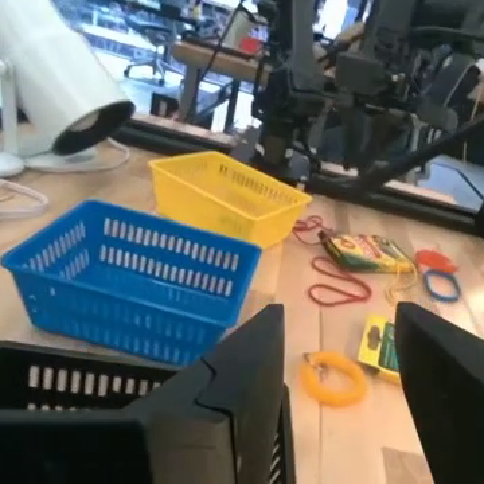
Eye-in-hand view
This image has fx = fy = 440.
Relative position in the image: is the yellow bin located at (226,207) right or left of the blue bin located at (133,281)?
right
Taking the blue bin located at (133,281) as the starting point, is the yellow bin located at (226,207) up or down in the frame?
up
